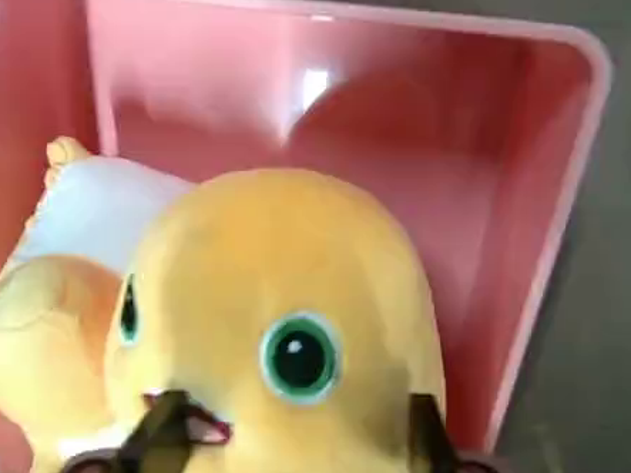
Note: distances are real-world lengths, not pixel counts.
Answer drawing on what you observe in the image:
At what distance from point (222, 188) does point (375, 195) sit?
13.5cm

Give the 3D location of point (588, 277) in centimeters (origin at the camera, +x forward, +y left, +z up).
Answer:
(27.0, -13.6, -2.0)

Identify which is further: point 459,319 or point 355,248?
point 459,319

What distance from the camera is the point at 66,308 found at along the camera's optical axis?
187mm

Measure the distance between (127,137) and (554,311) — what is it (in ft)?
0.80

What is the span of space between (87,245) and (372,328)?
0.420 ft

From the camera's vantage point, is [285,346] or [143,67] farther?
[143,67]

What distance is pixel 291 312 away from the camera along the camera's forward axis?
0.14m

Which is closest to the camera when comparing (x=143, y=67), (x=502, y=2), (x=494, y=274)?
(x=502, y=2)

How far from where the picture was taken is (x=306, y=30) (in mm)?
253

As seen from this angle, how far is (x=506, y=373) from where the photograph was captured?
18.5cm

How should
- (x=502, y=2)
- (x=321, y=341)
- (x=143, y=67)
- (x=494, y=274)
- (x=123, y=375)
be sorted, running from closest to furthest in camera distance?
(x=321, y=341), (x=123, y=375), (x=502, y=2), (x=494, y=274), (x=143, y=67)

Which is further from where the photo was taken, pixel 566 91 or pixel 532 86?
pixel 532 86

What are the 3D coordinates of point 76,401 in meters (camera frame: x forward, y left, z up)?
(0.198, 0.085, -0.059)

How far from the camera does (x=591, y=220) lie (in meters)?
0.26

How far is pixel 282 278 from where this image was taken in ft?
0.46

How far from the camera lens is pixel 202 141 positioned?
0.29m

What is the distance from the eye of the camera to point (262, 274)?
0.14m

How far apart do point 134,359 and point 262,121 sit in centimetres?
15.7

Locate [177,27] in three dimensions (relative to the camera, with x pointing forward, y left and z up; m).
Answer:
(0.268, 0.067, 0.101)

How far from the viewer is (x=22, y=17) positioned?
243 millimetres

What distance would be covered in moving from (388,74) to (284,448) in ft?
0.58

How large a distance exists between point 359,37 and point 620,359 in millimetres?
211
